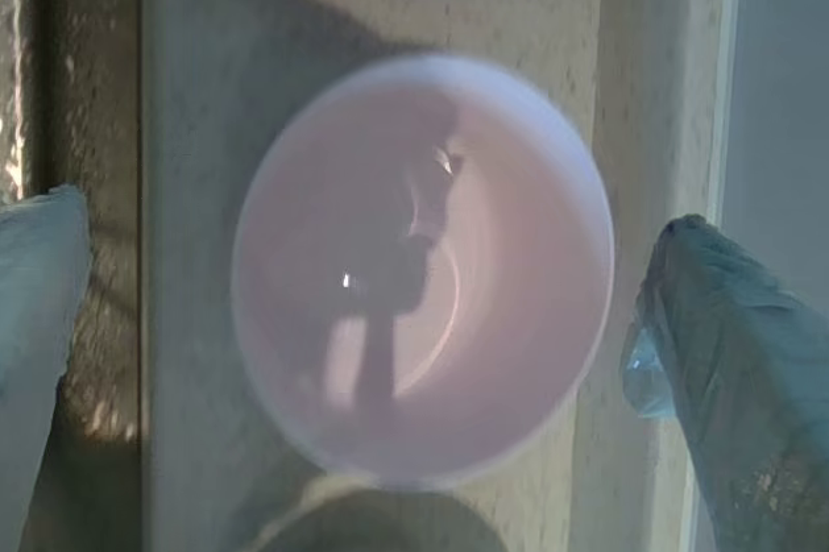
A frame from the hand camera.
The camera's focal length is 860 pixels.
- To set a sponge in the opposite half of the image from the narrow counter strip, should the robot put it in the left or right half?
= right
- Measured horizontally, which side edge of the photo is a shorter distance from the narrow counter strip: right or left?
= left
